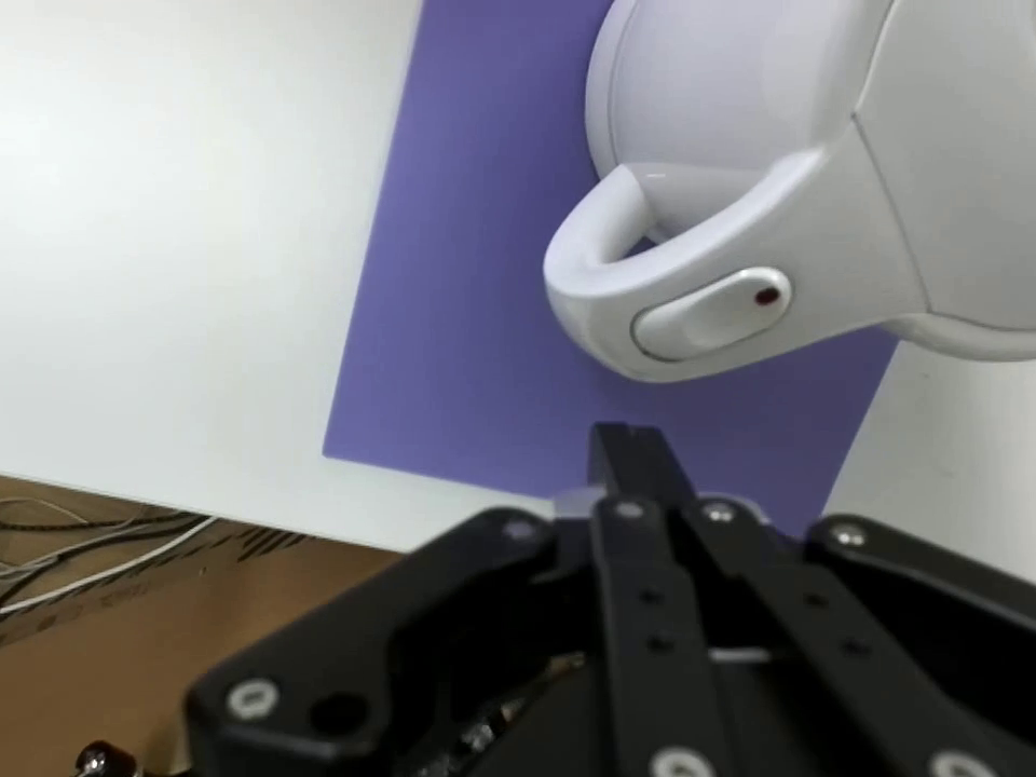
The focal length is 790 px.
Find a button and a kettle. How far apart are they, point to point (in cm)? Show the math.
Button: at (710, 316), depth ≈ 18.7 cm
Kettle: at (764, 76), depth ≈ 19.1 cm
Difference across the image ≈ 6.0 cm
Depth difference = 19.1 - 18.7 = 0.4 cm
Total distance = √(difference across the image² + depth difference²) = √(6.0² + 0.4²) = 6.0 cm
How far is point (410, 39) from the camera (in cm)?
31.2
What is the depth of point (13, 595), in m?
1.131
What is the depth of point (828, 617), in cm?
9.5
